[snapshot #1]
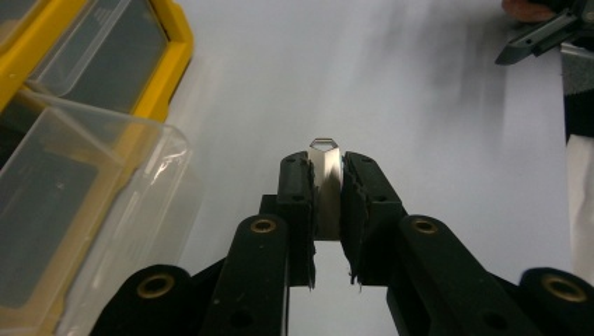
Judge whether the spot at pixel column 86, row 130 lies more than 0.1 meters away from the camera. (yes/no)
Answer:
yes
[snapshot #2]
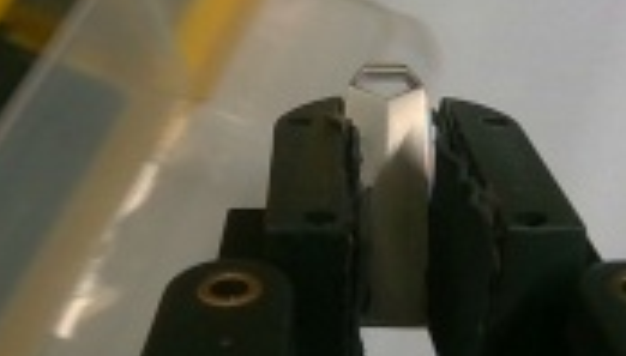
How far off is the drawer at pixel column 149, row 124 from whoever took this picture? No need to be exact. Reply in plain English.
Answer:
The range from the camera to the drawer at pixel column 149, row 124 is 0.25 meters.
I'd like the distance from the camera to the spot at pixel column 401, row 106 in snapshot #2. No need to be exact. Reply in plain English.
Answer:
From where the picture was taken, the spot at pixel column 401, row 106 in snapshot #2 is about 0.10 meters away.
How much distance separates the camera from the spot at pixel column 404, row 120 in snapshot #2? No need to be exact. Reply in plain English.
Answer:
The spot at pixel column 404, row 120 in snapshot #2 has a depth from the camera of 0.10 meters.
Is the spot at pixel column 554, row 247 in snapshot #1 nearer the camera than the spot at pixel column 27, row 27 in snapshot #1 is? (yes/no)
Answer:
no
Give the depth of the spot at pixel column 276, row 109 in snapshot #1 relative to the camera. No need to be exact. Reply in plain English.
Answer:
The estimated depth of the spot at pixel column 276, row 109 in snapshot #1 from the camera is 0.27 meters.
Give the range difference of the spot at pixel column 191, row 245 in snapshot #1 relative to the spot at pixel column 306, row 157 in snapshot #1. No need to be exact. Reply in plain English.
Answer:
The range offset of the spot at pixel column 191, row 245 in snapshot #1 beyond the spot at pixel column 306, row 157 in snapshot #1 is 0.13 meters.
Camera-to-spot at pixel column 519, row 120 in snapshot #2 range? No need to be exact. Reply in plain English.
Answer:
The distance from the camera to the spot at pixel column 519, row 120 in snapshot #2 is 0.27 meters.
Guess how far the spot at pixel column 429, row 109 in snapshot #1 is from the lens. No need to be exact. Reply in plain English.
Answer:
The camera is separated from the spot at pixel column 429, row 109 in snapshot #1 by 0.27 meters.
